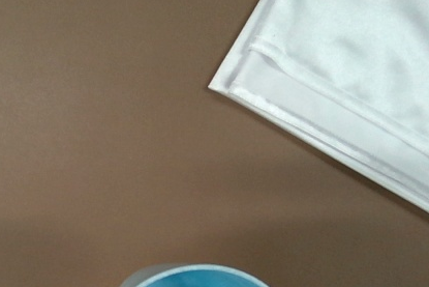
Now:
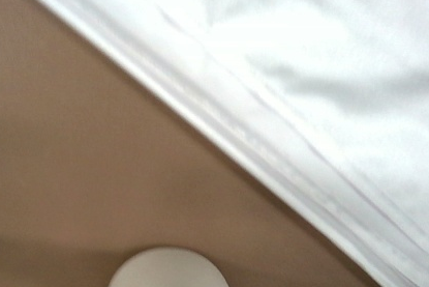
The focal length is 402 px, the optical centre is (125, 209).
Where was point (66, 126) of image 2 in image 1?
[375, 252]
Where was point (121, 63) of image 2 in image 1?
[419, 207]
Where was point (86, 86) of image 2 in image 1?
[389, 223]
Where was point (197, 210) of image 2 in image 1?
out of view
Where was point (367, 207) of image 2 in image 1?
out of view
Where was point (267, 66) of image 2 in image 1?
out of view
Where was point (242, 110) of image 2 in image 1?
out of view
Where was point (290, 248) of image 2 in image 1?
out of view
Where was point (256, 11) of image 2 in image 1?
out of view
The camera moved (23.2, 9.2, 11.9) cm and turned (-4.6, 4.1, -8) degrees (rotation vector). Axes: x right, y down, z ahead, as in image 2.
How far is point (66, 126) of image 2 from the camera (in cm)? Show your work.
Match in image 1: (375, 252)
Lens distortion: small
Corrected for the turn = (375, 252) rotated by (4.6, -4.1, 8) degrees = (329, 249)
Parallax in x = 329 - 66 = 263 px
Pixels from centre = 329 - 125 = 204 px
Depth = (focal length · move right - pixels from centre · move ahead) / parallax = (402 · 23.2 - 204 · 11.9) / 263 = (9326.4 - 2427.6) / 263 = 6898.8 / 263 = 26.2 cm
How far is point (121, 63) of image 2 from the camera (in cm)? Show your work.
Match in image 1: (419, 207)
Lens distortion: too large to triangulate
Estimated depth ≈ 24.3 cm
